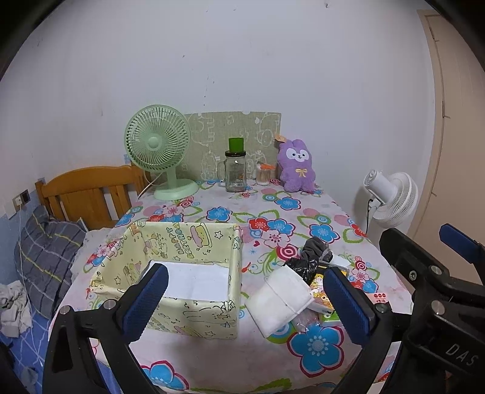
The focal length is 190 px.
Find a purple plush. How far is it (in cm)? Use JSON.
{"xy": [296, 167], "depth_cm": 63.9}
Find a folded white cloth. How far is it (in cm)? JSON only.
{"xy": [282, 298], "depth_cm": 22.8}
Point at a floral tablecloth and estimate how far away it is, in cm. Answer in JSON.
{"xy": [273, 212], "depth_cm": 52.7}
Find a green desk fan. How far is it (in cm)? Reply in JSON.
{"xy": [158, 142], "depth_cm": 46.5}
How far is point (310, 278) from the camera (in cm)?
27.5
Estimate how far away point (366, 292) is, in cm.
26.5
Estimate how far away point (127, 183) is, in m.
0.71
